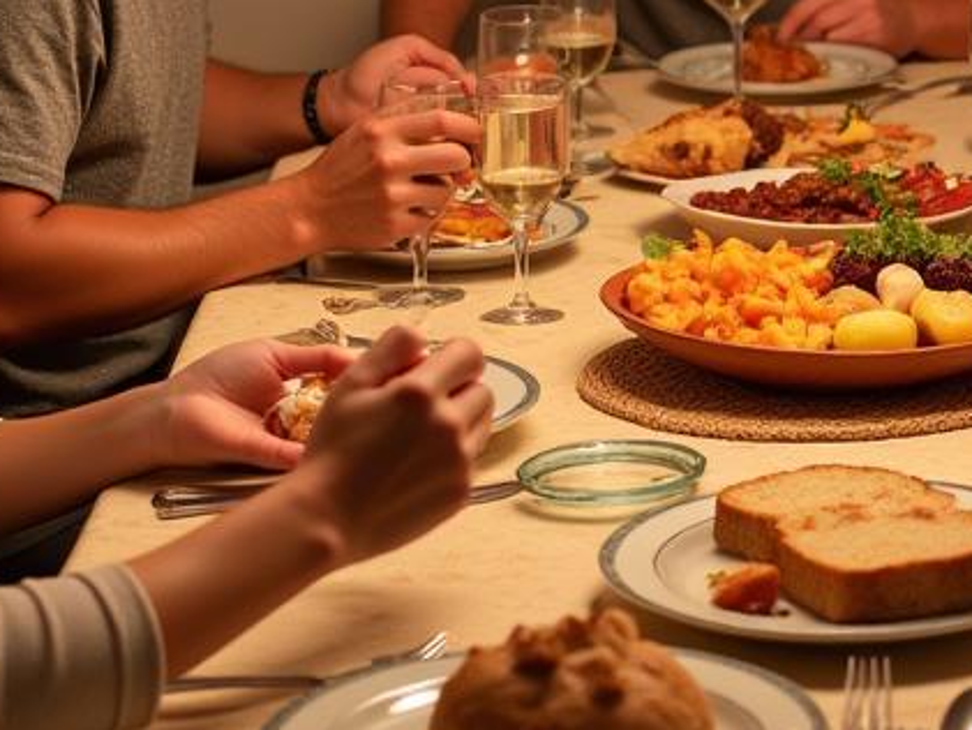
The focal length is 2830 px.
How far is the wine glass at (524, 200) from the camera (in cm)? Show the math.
Edges: (522, 70), (522, 326)
True span ≈ 19.1 cm
Span in the image = 326 - 70 = 256 px
Distance = focal length * true span / span in the image = 2830 * 19.1 / 256 = 211.1 cm
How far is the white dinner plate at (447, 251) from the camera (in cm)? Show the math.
Edges: (308, 275), (589, 221)
True span ≈ 24.2 cm
Span in the image = sqrt((589 - 308)^2 + (275 - 221)^2) = 286 px
Distance = focal length * true span / span in the image = 2830 * 24.2 / 286 = 239.5 cm
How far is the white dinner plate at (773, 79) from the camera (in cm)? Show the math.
Edges: (654, 66), (896, 76)
True span ≈ 27.1 cm
Span in the image = sqrt((896 - 654)^2 + (76 - 66)^2) = 242 px
Distance = focal length * true span / span in the image = 2830 * 27.1 / 242 = 316.9 cm
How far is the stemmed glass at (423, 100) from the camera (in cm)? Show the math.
Edges: (426, 69), (422, 308)
True span ≈ 18.3 cm
Span in the image = sqrt((426 - 422)^2 + (308 - 69)^2) = 239 px
Distance = focal length * true span / span in the image = 2830 * 18.3 / 239 = 216.7 cm
